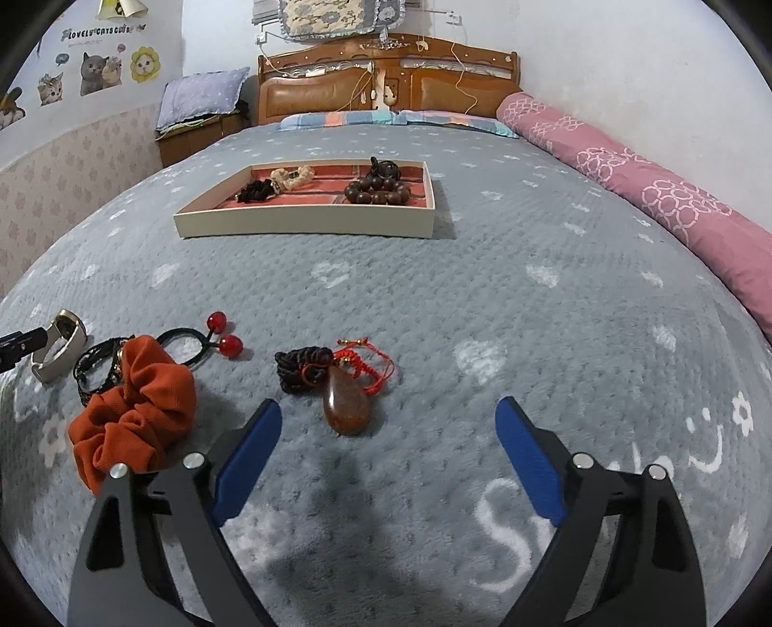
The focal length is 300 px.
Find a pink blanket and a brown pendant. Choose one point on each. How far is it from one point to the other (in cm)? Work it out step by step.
Pink blanket: pixel (623, 177), depth: about 57.9 cm
Brown pendant: pixel (347, 403), depth: about 14.3 cm
Difference across the image: about 82.5 cm
Depth difference = 57.9 - 14.3 = 43.6 cm
Total distance = sqrt(difference across the image^2 + depth difference^2) = sqrt(82.5^2 + 43.6^2) = 93.3 cm
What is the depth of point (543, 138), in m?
1.002
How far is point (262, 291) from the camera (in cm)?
23.5
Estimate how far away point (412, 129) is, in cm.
116.8
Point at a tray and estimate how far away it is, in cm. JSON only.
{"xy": [314, 208], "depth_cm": 29.0}
